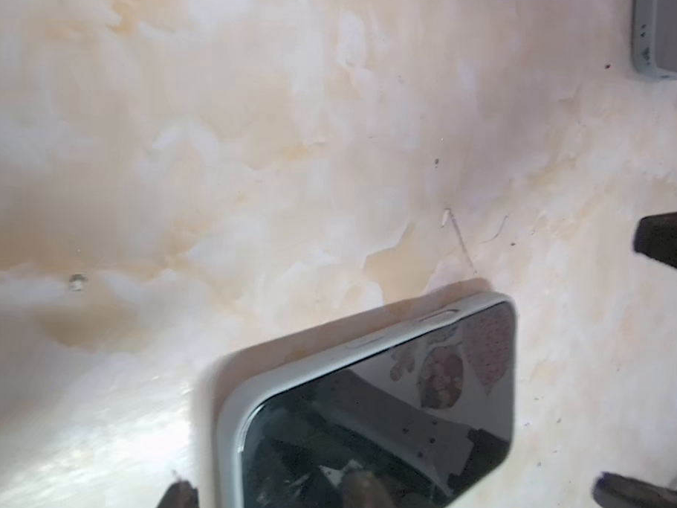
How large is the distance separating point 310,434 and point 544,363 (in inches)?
6.65

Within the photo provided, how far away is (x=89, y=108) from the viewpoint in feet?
0.351

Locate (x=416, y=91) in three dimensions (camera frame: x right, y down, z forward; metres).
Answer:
(0.027, -0.056, 0.187)

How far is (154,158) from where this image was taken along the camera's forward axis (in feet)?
0.392

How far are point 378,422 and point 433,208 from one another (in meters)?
0.078

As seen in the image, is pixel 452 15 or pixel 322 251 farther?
pixel 452 15

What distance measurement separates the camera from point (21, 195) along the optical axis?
9.9 cm

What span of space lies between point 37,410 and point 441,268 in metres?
0.152

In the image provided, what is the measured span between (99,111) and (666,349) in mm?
436

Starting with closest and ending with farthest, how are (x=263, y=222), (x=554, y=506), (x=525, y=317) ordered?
1. (x=263, y=222)
2. (x=525, y=317)
3. (x=554, y=506)

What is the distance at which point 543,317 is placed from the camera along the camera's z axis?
0.274 metres

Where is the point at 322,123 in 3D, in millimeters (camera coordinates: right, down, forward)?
(-6, -39, 157)

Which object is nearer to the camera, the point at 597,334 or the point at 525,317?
the point at 525,317

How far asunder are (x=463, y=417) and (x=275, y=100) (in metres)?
0.140

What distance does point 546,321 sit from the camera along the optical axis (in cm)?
27.7

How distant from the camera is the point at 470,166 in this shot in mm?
216

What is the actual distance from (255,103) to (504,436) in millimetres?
179

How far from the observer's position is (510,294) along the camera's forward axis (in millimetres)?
249

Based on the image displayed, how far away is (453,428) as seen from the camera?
0.682 ft

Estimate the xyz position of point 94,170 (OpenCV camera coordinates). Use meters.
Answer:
(-0.058, -0.018, 0.109)

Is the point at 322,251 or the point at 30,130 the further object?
the point at 322,251

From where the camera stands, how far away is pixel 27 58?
0.097 m

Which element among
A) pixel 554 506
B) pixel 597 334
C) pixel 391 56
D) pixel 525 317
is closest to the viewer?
pixel 391 56
